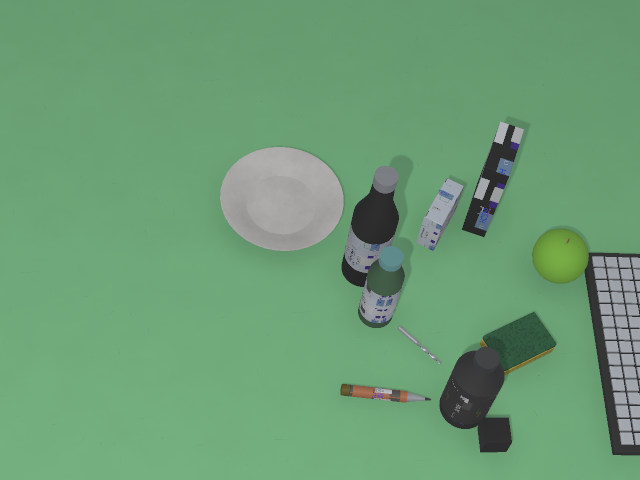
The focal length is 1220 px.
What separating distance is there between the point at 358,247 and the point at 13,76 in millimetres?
603

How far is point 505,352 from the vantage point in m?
1.624

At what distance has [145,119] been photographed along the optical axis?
1793mm

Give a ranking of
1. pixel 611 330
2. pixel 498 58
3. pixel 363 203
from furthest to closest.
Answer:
pixel 498 58
pixel 611 330
pixel 363 203

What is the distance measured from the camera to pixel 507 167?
5.294ft

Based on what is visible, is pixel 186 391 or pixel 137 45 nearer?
pixel 186 391

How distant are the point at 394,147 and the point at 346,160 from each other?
0.078 meters

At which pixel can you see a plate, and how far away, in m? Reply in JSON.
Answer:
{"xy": [281, 198], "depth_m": 1.740}

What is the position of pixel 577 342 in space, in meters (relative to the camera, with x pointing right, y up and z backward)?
(0.353, -0.141, -1.670)

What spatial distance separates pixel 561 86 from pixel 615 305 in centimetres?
39.6

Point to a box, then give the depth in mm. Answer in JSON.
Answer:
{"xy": [493, 178], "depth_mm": 1625}

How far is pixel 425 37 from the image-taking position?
1.927 m

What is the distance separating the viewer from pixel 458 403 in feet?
5.034

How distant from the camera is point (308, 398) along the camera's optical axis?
1589 millimetres

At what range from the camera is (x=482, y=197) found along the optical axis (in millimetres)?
1667

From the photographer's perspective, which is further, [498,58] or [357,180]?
[498,58]

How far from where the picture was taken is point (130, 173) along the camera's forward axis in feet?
5.714

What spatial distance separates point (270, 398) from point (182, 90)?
0.515m

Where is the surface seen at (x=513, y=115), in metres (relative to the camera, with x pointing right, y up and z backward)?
(0.296, 0.191, -1.864)
